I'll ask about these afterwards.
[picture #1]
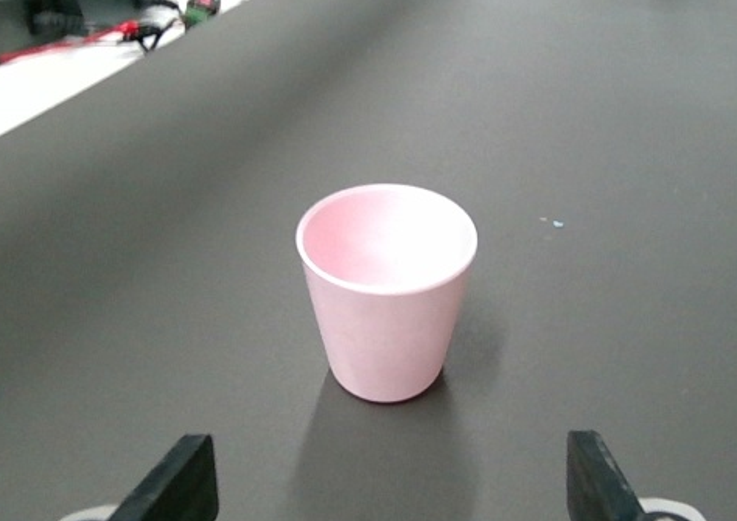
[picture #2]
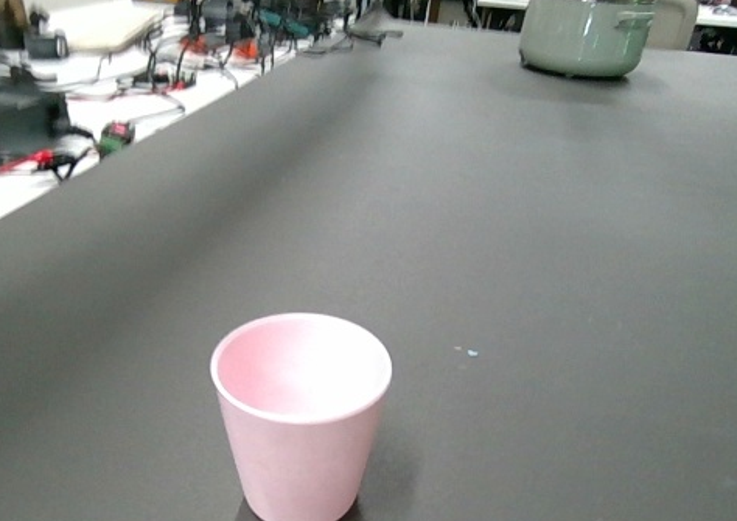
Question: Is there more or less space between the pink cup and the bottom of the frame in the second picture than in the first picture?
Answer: Less.

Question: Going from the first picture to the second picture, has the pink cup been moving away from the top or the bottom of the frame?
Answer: The top.

